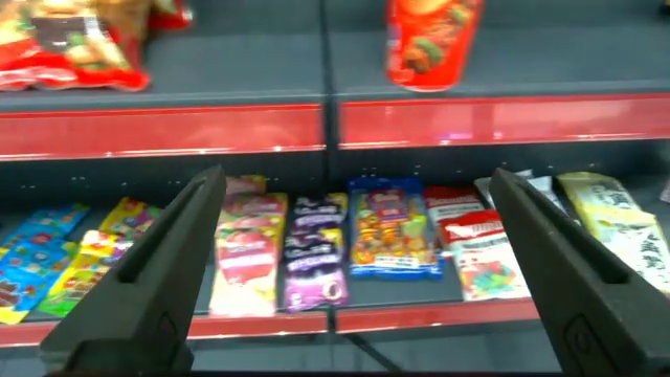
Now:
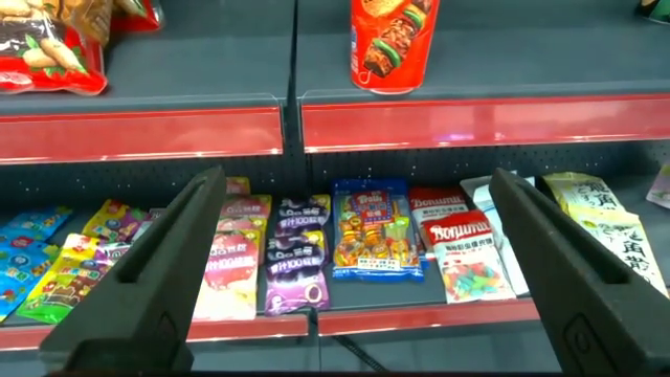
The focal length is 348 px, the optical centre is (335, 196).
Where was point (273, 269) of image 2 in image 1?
[291, 267]
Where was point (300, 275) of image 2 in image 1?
[319, 273]
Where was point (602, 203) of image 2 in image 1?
[617, 203]
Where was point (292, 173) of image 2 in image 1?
[309, 171]
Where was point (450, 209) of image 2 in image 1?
[465, 208]
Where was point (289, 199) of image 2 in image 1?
[305, 197]
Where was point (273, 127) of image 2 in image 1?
[312, 123]
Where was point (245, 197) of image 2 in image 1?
[261, 195]
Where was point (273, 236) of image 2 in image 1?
[290, 233]
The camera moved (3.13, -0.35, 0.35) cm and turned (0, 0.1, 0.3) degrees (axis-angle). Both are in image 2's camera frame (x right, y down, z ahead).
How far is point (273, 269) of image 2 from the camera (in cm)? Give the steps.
In image 1: (291, 267)
Lens distortion: small
With the camera's turn undone = (291, 267) rotated by (0, -0.1, -0.3) degrees = (291, 267)
Disparity in x = 291 - 273 = 18 px
Pixels from centre = 291 - 335 = -44 px
Depth = (focal length * move right - pixels from centre * move ahead) / disparity = (348 * 3.13 - (-44) * 0.35) / 18 = (1089.24 - (-15.4)) / 18 = 1104.64 / 18 = 61.4 cm
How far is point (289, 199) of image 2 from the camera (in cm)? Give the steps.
In image 1: (305, 197)
Lens distortion: small
With the camera's turn undone = (305, 197) rotated by (0, -0.1, -0.3) degrees = (304, 197)
Disparity in x = 304 - 289 = 15 px
Pixels from centre = 304 - 335 = -31 px
Depth = (focal length * move right - pixels from centre * move ahead) / disparity = (348 * 3.13 - (-31) * 0.35) / 15 = (1089.24 - (-10.85)) / 15 = 1100.09 / 15 = 73.3 cm
